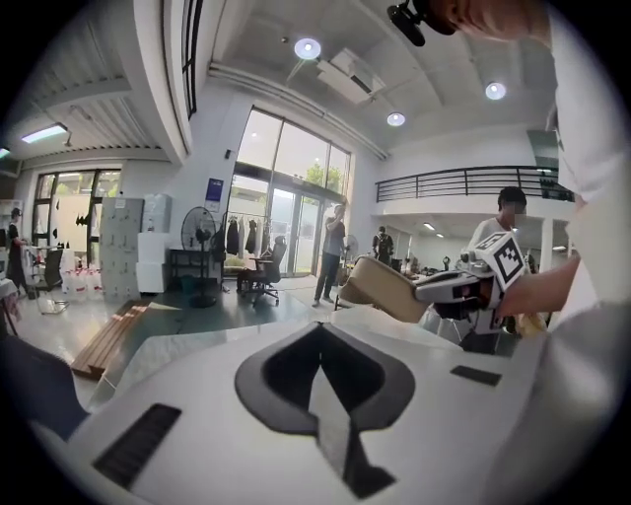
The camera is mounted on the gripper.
How far is point (262, 245) from me, looking through this camera? (Unit: feet) -> 11 ft
How far is point (359, 155) from me, looking through this camera? (Unit: feet) -> 15 ft
How far is point (326, 141) from me, looking through this camera? (Unit: feet) -> 13 ft
How far is point (414, 164) from me, looking through this camera? (Unit: feet) -> 13 ft
How far is point (209, 160) from me, looking through this camera? (Unit: feet) -> 7 ft
How far is point (222, 266) from me, looking through this camera? (Unit: feet) -> 9 ft
At what distance from the camera does point (269, 138) appear? (Unit: feet) -> 10 ft
